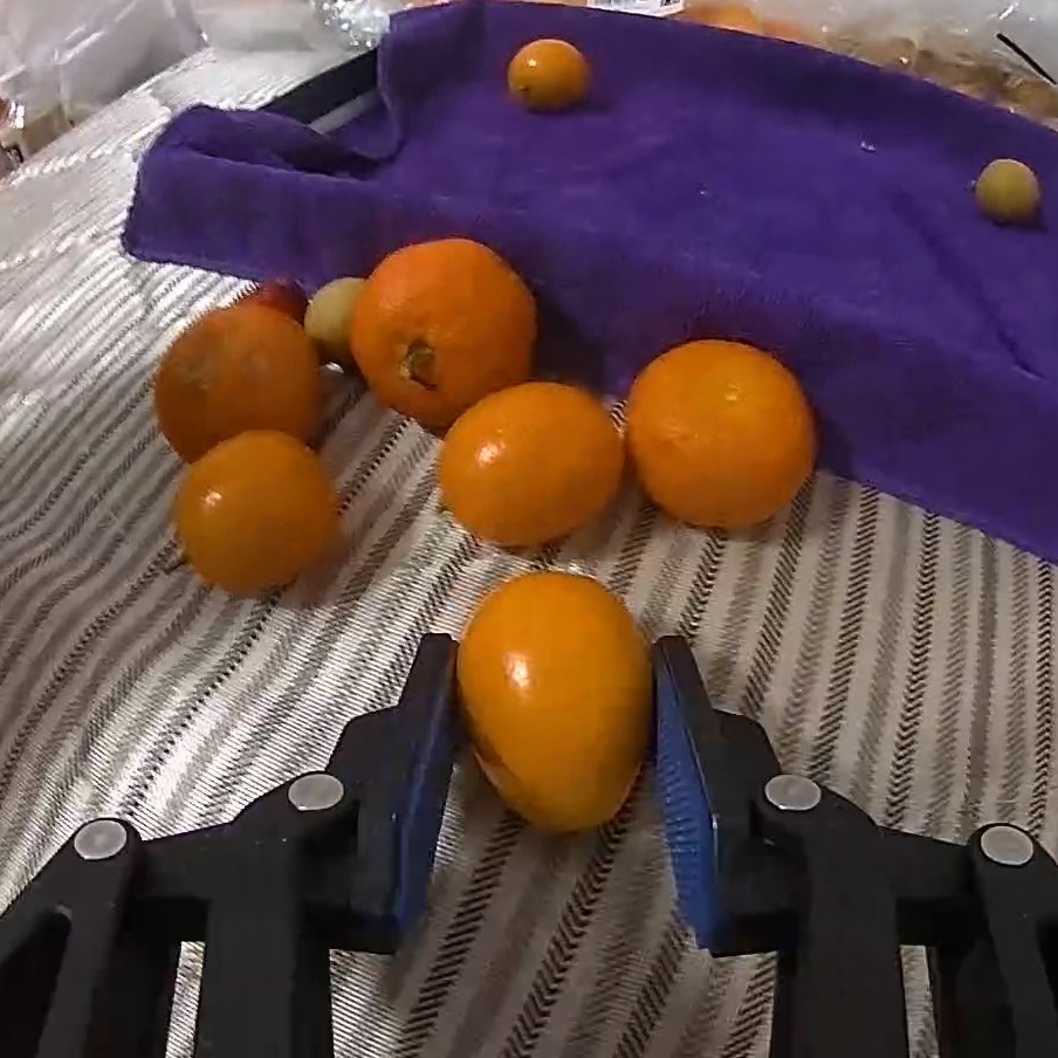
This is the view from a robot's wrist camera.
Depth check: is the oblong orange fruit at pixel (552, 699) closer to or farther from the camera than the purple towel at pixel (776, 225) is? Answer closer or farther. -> closer
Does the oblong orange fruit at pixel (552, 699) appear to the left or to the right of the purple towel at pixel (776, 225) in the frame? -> left
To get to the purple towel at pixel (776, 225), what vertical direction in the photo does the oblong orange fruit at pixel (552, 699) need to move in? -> up
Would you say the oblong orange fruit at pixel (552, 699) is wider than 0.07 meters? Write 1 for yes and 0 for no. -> 0
